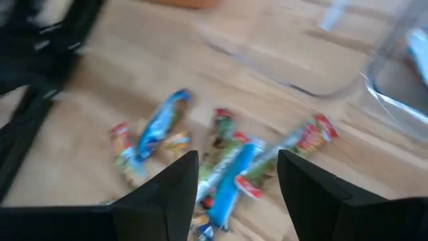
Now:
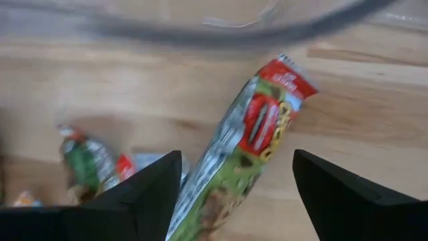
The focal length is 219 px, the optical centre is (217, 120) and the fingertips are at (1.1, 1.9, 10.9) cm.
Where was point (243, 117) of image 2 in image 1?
[301, 132]
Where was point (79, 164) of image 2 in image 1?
[222, 126]
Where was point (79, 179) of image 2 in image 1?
[218, 132]
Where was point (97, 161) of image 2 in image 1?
[229, 128]
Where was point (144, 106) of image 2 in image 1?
[255, 115]
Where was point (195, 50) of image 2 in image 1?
[288, 99]
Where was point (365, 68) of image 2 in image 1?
[365, 135]
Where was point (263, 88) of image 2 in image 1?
[314, 123]
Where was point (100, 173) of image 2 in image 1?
[227, 133]
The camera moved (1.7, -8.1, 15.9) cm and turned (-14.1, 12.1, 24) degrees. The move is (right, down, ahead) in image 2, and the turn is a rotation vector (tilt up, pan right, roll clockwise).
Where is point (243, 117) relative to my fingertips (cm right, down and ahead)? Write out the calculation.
Match in image 1: (301, 132)
Lens distortion: small
Without the rotation = (301, 132) rotated by (14.1, -12.1, -24) degrees = (241, 54)
Shift in y = 54 - 117 = -63 px
Pixels from centre = 54 - 120 = -66 px
Depth = (focal length × move down - pixels from centre × move ahead) / shift = (219 × (-8.1) - (-66) × 15.9) / (-63) = (-1773.9 - (-1049.4)) / (-63) = -724.5 / (-63) = 11.5 cm
Right of the camera = (x - centre x) × depth / focal length = (243 - 217) × 11.5 / 219 = 1.4 cm
Down from the camera = (y - centre y) × depth / focal length = (117 - 120) × 11.5 / 219 = -0.2 cm
Offset = (right, down, depth) - fingertips = (1.4, -0.2, 11.5) - (1.1, 1.9, 10.9) = (0.3, -2.1, 0.6) cm
Between the fingers? maybe
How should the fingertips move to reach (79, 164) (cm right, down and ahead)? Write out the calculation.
Match in image 1: (222, 126)
Lens distortion: small
Without the rotation = (222, 126) rotated by (14.1, -12.1, -24) degrees = (167, 80)
Shift in x = 167 - 79 = 88 px
Pixels from centre = 167 - 217 = -50 px
Depth = (focal length × move right - pixels from centre × move ahead) / shift = (219 × 1.7 - (-50) × 15.9) / 88 = (372.3 - (-795)) / 88 = 1167.3 / 88 = 13.3 cm
Right of the camera = (x - centre x) × depth / focal length = (79 - 217) × 13.3 / 219 = -8.4 cm
Down from the camera = (y - centre y) × depth / focal length = (164 - 120) × 13.3 / 219 = 2.7 cm
Offset = (right, down, depth) - fingertips = (-8.4, 2.7, 13.3) - (1.1, 1.9, 10.9) = (-9.5, 0.8, 2.4) cm
Between the fingers? no
